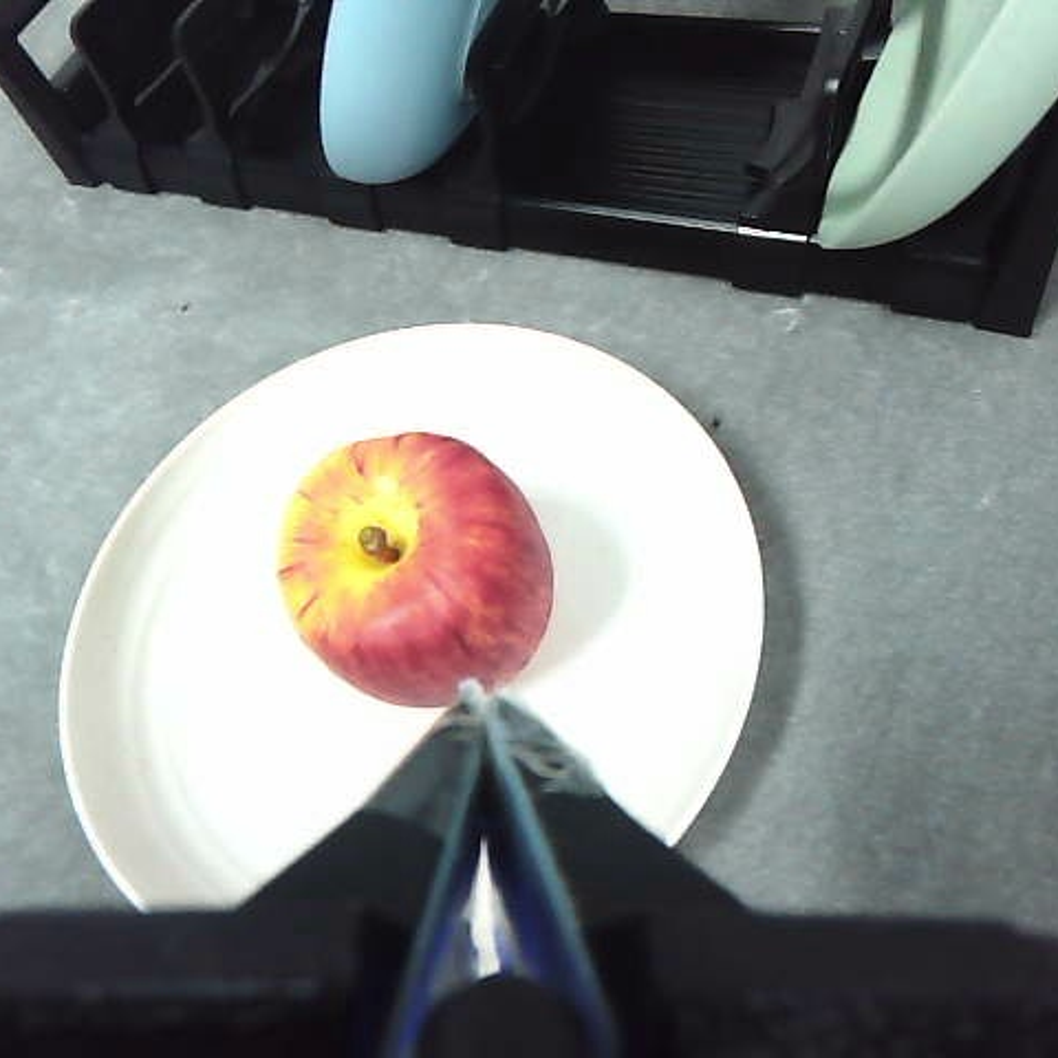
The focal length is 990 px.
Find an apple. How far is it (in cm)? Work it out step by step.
Pixel: (413, 549)
Endpoints: (288, 613), (538, 525)
Span in pixels = sqrt((538 - 288)**2 + (613 - 525)**2) = 265 px
Actual span ~ 6.5 cm
Distance from the camera = focal length * actual span / span in pixels = 990 * 6.5 / 265 = 24.3 cm
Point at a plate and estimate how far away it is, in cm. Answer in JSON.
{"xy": [217, 750], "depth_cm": 28.9}
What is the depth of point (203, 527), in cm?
32.2
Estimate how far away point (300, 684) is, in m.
0.30
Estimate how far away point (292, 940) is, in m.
0.06
